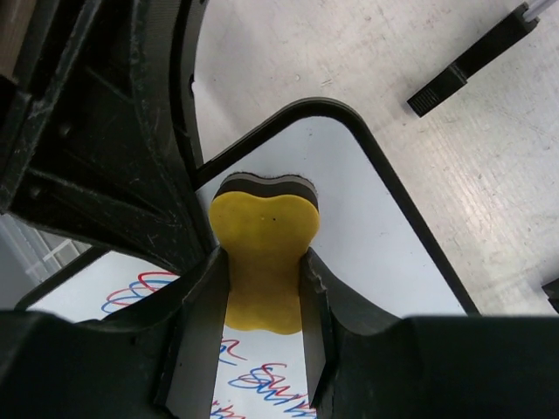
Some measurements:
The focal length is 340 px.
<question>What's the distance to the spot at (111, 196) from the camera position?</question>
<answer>124 millimetres</answer>
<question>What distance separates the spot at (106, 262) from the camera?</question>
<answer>159 millimetres</answer>
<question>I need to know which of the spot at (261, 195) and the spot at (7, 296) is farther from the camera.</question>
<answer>the spot at (7, 296)</answer>
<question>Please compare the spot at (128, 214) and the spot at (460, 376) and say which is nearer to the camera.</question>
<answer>the spot at (460, 376)</answer>
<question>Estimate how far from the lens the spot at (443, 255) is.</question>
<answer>147 millimetres</answer>
